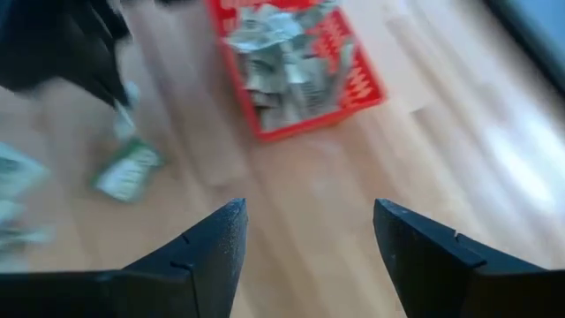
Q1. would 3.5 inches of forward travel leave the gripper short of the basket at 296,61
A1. yep

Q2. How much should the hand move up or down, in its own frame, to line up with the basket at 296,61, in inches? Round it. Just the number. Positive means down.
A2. -2

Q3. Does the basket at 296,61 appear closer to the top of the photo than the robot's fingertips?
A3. yep

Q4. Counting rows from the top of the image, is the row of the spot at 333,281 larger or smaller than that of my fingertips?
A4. larger

